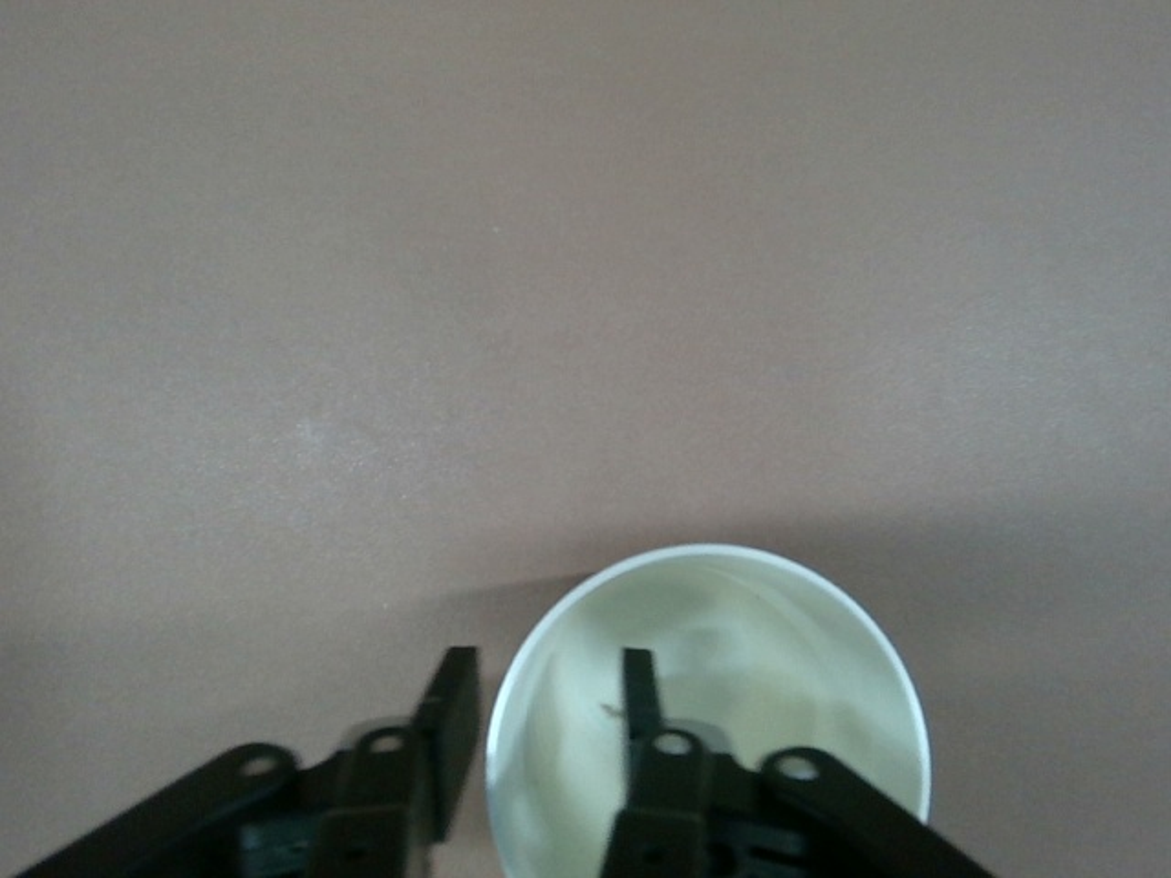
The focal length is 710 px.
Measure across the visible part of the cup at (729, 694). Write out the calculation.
True size ≈ 8.2 cm
Endpoints: (488, 738), (903, 664)
Size in pixels = √((903 − 488)² + (738 − 664)²) = 422 px
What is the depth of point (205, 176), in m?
0.211
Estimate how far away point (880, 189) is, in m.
0.217
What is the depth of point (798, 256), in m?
0.214
